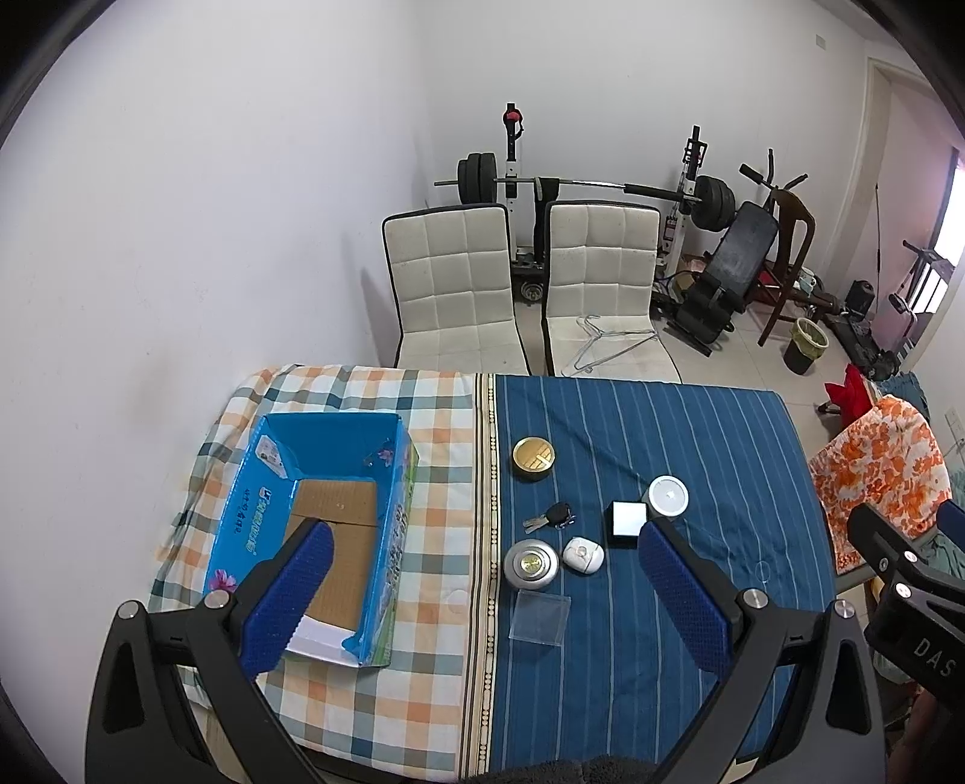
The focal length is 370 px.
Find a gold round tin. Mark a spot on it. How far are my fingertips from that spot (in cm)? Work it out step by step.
Where the fingertips would meet: at (481, 507), depth ≈ 13.1 cm
Gold round tin: at (532, 459), depth ≈ 55.4 cm
Ahead = object depth - fingertip depth = 55.4 - 13.1 = 42.3 cm
Right of the fingertips ≈ 7.7 cm
Down from the fingertips ≈ 3.8 cm
Total distance = √(ahead² + right² + down²) = √(42.3² + 7.7² + 3.8²) = 43.2 cm
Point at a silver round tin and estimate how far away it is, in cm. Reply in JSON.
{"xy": [531, 562], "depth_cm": 43.6}
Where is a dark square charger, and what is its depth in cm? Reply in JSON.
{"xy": [628, 517], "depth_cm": 48.3}
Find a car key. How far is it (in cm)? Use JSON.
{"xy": [553, 517], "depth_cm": 51.0}
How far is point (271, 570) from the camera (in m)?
0.080
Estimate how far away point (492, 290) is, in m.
1.174
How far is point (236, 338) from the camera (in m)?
0.620
